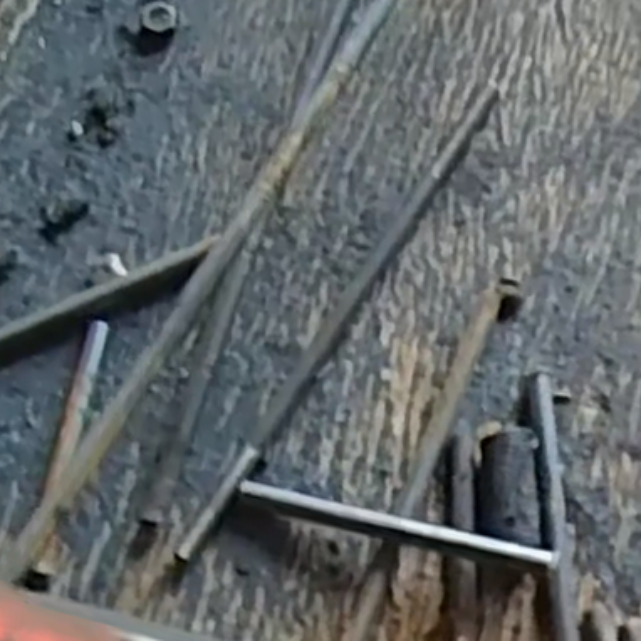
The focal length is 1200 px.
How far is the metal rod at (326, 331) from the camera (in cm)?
61.3
